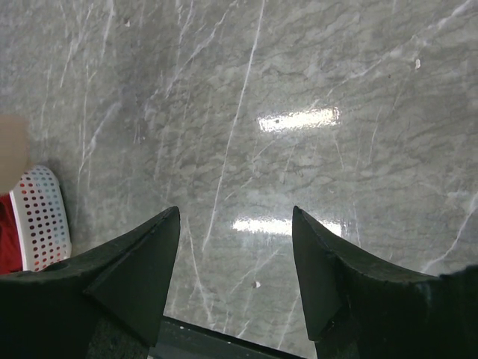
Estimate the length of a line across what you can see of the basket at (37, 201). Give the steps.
Physical size ≈ 7.8 cm
Edges: (16, 222), (65, 213)
Size in pixels = sqrt((65 - 16)^2 + (222 - 213)^2) = 50 px
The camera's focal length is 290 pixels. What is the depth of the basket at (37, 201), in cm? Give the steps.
Depth = focal length * physical size / size in pixels = 290 * 7.8 / 50 = 45.2 cm
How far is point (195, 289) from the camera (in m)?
0.38
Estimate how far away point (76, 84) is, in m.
0.48
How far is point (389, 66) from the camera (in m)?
0.24
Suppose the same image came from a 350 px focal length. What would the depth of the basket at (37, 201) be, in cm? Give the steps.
Depth = focal length * physical size / size in pixels = 350 * 7.8 / 50 = 54.6 cm
